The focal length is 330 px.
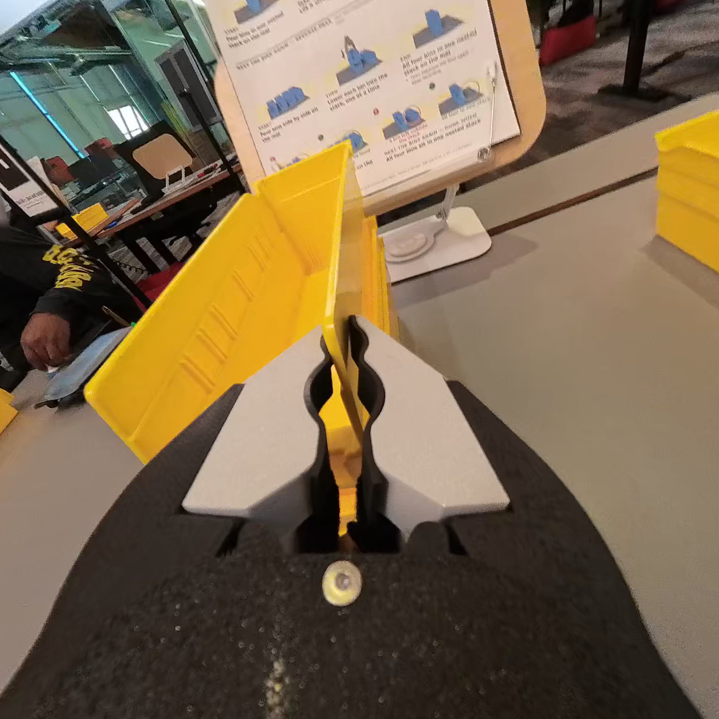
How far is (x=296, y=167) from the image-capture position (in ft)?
1.025

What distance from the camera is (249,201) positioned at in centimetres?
30.6

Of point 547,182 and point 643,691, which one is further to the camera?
point 547,182

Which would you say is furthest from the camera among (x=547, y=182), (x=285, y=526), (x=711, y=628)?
(x=547, y=182)

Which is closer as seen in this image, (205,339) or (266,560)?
(266,560)

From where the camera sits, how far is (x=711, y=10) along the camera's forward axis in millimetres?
2746

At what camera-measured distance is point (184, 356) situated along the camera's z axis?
0.587 feet

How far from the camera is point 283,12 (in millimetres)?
359

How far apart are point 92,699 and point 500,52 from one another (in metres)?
0.508

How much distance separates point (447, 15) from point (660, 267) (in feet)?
1.104

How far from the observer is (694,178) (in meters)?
0.293

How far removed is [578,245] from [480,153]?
0.161m

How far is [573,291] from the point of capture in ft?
1.171

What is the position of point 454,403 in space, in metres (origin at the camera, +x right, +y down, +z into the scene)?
(0.024, 0.011, 0.089)

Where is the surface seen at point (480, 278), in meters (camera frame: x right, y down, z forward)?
(0.151, -0.103, 0.427)

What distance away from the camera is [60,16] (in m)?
3.866

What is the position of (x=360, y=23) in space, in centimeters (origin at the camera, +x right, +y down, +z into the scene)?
(0.0, -36.3, 35.4)

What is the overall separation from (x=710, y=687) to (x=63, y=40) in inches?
297.05

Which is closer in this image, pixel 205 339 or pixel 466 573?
pixel 466 573

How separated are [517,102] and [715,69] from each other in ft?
9.654

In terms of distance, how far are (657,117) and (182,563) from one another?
0.816 metres

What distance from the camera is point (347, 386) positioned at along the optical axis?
0.424ft

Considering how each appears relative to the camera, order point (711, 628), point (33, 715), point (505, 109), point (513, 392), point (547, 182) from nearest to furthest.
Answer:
point (33, 715), point (711, 628), point (513, 392), point (505, 109), point (547, 182)
